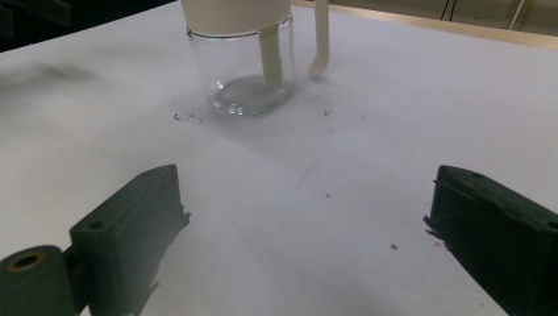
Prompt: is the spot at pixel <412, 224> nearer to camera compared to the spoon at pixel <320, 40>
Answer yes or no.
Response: yes

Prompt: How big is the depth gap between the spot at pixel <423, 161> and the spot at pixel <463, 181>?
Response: 110 millimetres

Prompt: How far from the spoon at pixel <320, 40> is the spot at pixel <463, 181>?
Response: 210 millimetres

